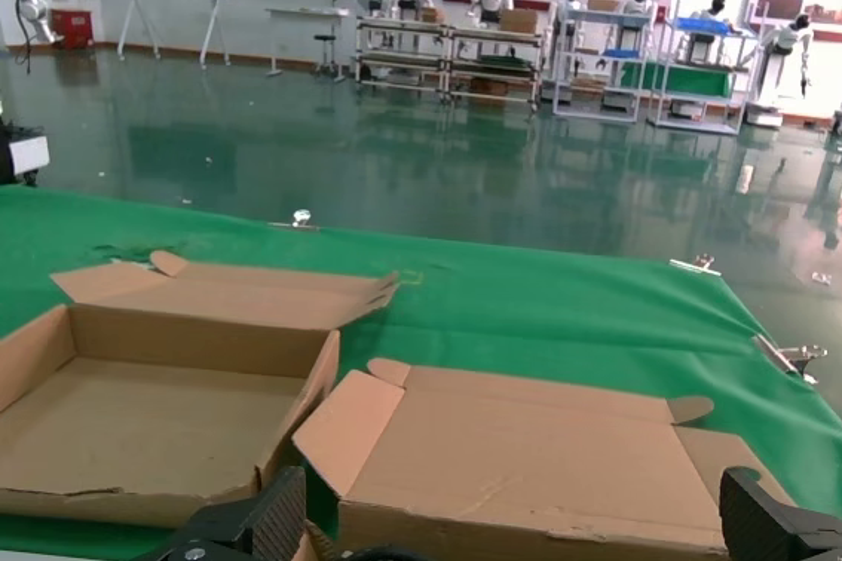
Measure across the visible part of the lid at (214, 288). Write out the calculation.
Actual size ≈ 31.2 cm
Edges: (58, 273), (384, 305)
Size in the image = √((384 − 58)² + (305 − 273)²) = 328 px
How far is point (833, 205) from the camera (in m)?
4.51
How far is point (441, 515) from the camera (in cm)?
33.3
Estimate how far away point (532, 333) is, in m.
0.64
